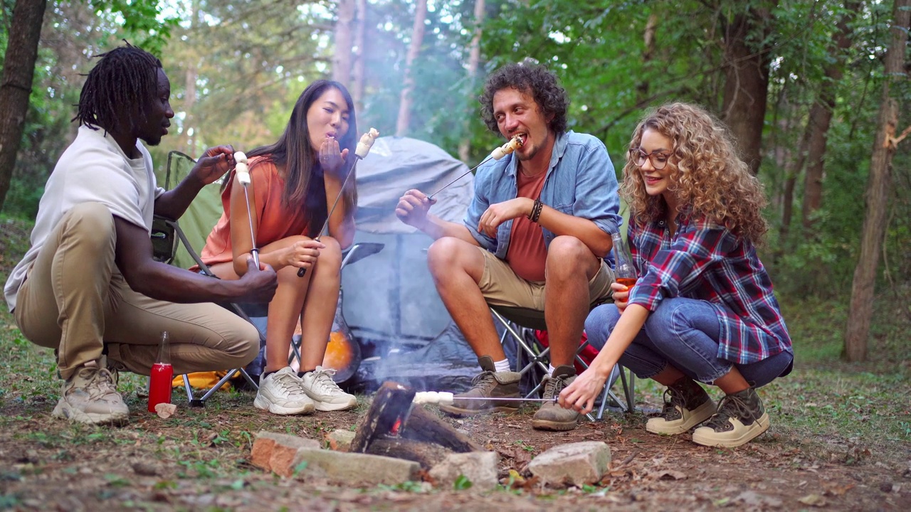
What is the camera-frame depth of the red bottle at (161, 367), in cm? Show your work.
Opposite edges: (161, 335), (155, 411)
True size parallel to the image plane ≈ 28.4 cm
Size in pixels = √((161 − 155)² + (411 − 335)²) = 76 px
Focal length ≈ 730 px
Depth = focal length × true size / size in pixels = 730 × 28.4 / 76 = 272.8 cm
